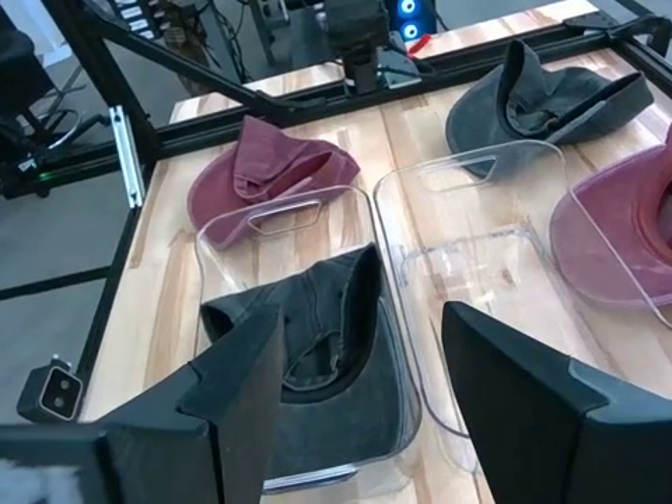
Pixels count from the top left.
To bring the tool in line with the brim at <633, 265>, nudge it right.
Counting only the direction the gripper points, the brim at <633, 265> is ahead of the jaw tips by 0.283 m.
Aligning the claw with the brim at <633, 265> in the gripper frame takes 0.266 m to the right and 0.101 m down.
